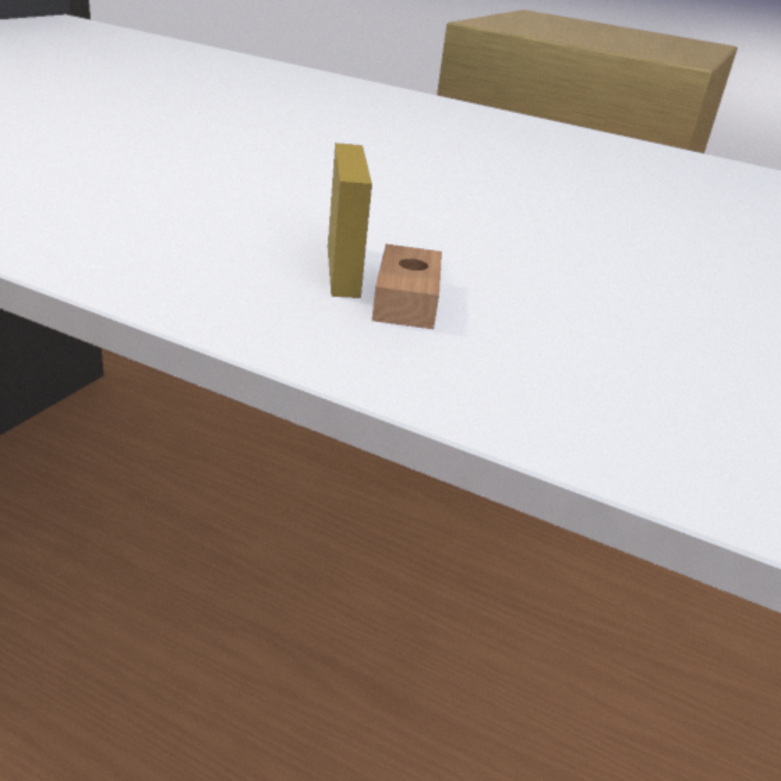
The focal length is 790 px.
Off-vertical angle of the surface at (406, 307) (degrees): 0
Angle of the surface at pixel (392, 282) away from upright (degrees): 88
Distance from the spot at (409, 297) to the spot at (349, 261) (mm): 59
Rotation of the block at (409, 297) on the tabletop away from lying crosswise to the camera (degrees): 85
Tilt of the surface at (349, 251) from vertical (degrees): 0
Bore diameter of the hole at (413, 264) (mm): 23
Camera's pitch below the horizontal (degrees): 32
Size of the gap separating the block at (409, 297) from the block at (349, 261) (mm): 12
